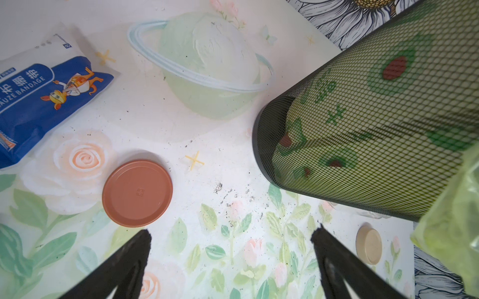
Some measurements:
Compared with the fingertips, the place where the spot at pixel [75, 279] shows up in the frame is lower.
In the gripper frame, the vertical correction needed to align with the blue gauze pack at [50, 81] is 6 cm up.
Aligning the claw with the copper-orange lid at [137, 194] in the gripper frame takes 12 cm left and 6 cm down.
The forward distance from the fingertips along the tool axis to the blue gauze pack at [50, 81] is 12 cm.
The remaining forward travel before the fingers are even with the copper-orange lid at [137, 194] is 10 cm.
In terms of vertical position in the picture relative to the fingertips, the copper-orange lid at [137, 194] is further up.
